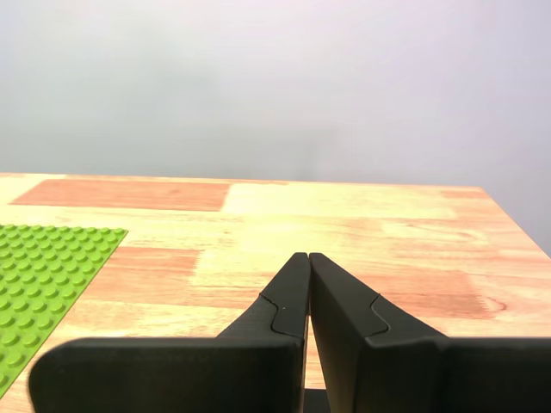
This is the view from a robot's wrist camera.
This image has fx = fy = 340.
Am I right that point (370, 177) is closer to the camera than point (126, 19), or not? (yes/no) no
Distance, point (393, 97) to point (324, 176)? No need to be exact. 299 millimetres
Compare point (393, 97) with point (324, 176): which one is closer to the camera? point (393, 97)
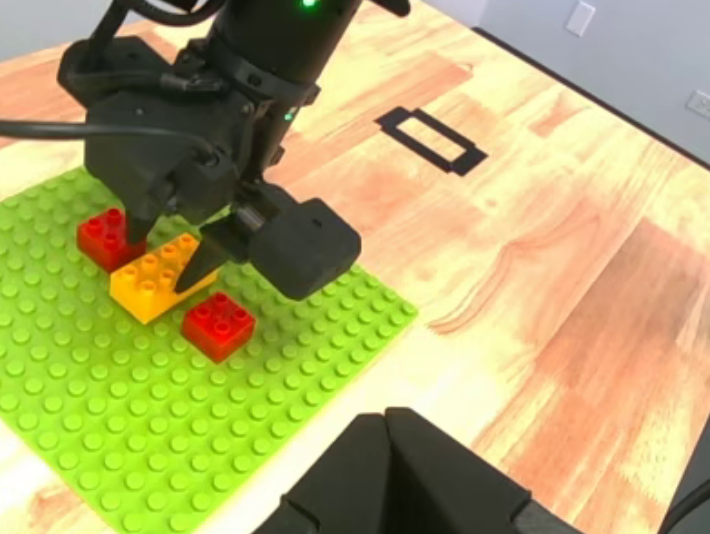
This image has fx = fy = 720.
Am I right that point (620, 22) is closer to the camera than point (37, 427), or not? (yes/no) no
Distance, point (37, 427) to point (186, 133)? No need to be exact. 178 millimetres
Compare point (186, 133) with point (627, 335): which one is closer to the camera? point (186, 133)
